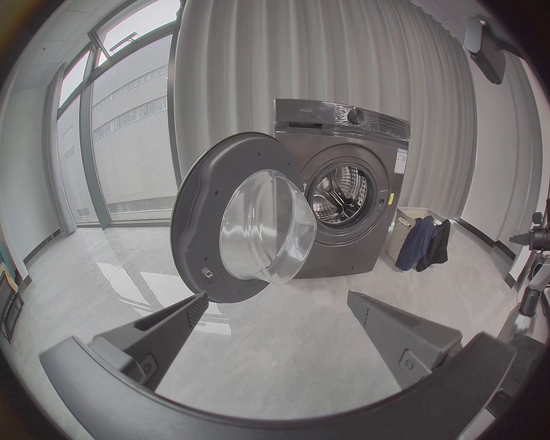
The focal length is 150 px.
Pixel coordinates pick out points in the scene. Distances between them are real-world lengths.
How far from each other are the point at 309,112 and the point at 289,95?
0.561 metres

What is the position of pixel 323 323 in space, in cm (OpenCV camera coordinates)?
(21.0, 44.8, 55.2)

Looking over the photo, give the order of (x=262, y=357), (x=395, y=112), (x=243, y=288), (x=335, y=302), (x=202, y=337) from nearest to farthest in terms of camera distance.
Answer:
(x=243, y=288)
(x=262, y=357)
(x=202, y=337)
(x=335, y=302)
(x=395, y=112)

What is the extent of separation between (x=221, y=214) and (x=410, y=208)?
1221 millimetres

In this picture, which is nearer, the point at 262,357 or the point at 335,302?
the point at 262,357

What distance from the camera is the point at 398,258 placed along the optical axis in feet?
2.521

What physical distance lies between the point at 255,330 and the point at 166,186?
4.465ft

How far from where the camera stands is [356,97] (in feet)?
2.615

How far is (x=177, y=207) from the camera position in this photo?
0.693ft

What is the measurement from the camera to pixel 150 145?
3.206 feet

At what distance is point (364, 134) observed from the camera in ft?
1.493

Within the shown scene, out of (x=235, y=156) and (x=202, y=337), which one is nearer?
(x=235, y=156)

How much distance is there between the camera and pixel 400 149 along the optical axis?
0.473 meters

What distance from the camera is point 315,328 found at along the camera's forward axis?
21.01 inches

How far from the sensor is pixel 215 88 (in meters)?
0.743

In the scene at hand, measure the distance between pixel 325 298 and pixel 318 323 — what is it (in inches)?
5.81

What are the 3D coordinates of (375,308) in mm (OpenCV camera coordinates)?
(55, 49, 65)

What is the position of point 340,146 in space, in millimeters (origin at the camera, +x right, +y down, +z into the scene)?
(242, -268, 488)

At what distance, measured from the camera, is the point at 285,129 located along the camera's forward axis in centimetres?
46.3

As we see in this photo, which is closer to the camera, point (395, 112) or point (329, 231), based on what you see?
point (329, 231)

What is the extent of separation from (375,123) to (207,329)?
1067 mm

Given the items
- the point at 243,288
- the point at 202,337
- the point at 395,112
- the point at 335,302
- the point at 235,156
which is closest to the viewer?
the point at 235,156

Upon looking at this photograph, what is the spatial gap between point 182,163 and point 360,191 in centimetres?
112.7
